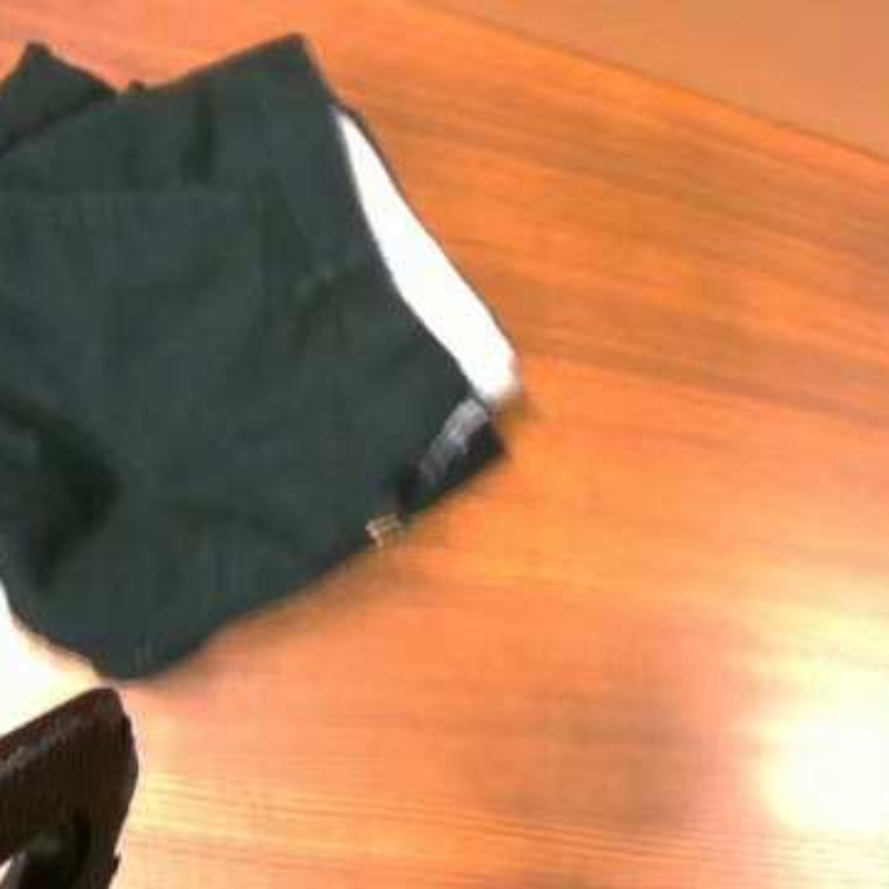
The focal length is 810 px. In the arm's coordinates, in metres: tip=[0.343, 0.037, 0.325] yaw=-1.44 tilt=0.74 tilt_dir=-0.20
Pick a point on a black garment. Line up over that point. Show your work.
Black garment: at (132, 421)
Where the gripper would land: (335, 658)
Error right in the picture ≈ -0.101 m
Error up in the picture ≈ 0.105 m
Picture right, in the arm's axes = (cos(yaw), sin(yaw)) = (cos(-1.44), sin(-1.44)) = (0.130, -0.991)
Picture up, in the arm's axes = (-sin(yaw), cos(yaw)) = (0.991, 0.130)
Move = error right × picture right + error up × picture up = -0.101 × (0.130, -0.991) + 0.105 × (0.991, 0.130) = (0.091, 0.114) m
New position = tip + move = (0.343, 0.037) + (0.091, 0.114) = (0.434, 0.151) m
Distance to move = √(0.091² + 0.114²) = 0.146 m
Lined up before moving (within 0.02 m)? 0.146 ≥ 0.02, so no
